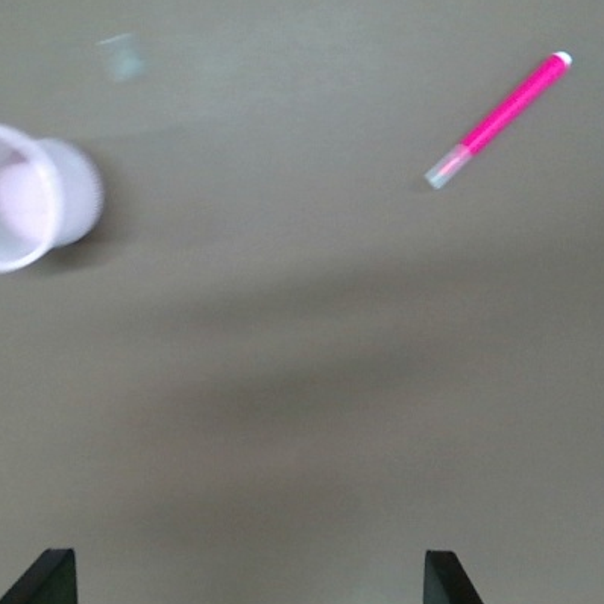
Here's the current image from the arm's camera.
By how much should the gripper move forward to bring its tips level with the marker at (556, 64)? In cm, please.
approx. 28.7cm
gripper to the marker at (556, 64): go left or go right?
right
